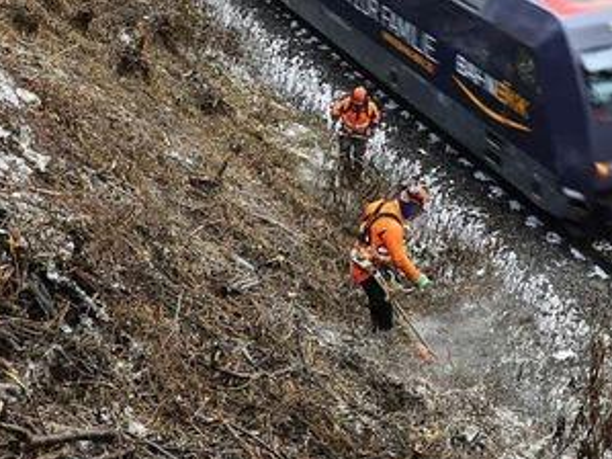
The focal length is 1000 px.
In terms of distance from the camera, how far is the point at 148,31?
15.7m

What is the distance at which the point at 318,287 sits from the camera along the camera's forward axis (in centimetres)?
1007

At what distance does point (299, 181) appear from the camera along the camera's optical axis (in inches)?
515

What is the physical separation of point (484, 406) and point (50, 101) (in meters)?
5.26

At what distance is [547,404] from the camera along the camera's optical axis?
9494 millimetres

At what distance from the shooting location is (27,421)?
5.81m

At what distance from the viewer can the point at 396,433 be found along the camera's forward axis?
25.2 feet

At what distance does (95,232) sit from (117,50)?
7.04 meters

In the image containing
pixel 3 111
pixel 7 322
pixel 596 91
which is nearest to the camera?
pixel 7 322

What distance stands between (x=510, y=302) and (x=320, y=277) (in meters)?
2.16

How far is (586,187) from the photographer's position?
36.5ft

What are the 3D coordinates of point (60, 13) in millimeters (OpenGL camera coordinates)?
(-3620, 3180, -14493)

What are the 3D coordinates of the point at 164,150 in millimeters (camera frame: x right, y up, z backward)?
(-1590, 887, -11199)

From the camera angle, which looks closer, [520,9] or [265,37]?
[520,9]

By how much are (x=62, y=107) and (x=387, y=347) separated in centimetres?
412

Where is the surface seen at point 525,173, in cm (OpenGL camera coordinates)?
(256, 67, -1190)

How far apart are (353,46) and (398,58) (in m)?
1.51

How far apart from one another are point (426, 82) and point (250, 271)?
5134mm

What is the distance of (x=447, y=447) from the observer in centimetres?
789

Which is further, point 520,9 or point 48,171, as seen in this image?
point 520,9

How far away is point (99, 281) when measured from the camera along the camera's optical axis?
7275mm

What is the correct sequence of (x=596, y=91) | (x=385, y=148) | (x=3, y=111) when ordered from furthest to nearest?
(x=385, y=148) > (x=596, y=91) > (x=3, y=111)

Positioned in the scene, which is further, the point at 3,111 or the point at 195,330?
the point at 3,111
